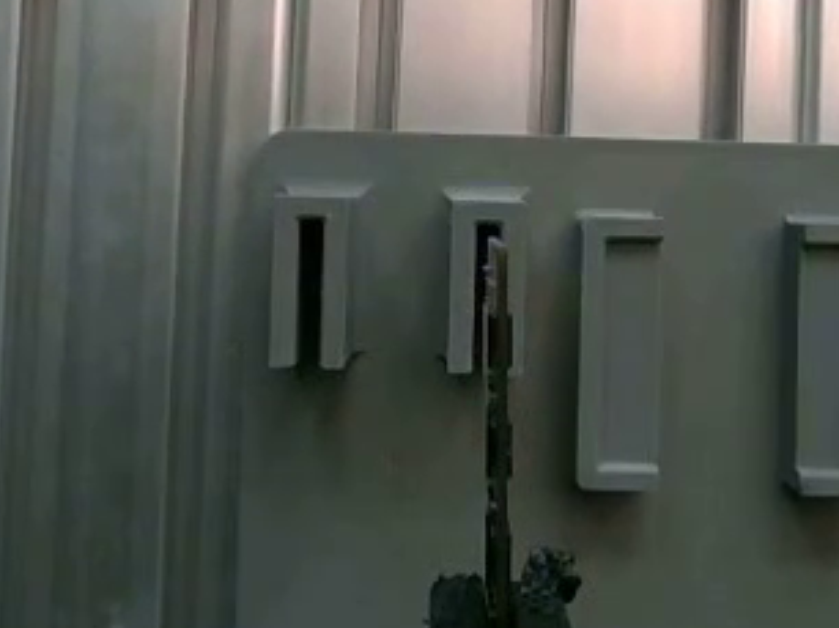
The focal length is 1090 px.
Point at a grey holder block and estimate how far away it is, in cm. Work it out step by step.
Pixel: (834, 349)
Opposite edges: (833, 218), (833, 494)
Size in the image = 494 - 218 = 276 px
Physical size ≈ 5.9 cm
Depth = focal length · physical size / size in the image = 1090 · 5.9 / 276 = 23.3 cm
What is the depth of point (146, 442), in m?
0.25
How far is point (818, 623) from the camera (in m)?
0.24
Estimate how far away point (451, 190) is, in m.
0.24
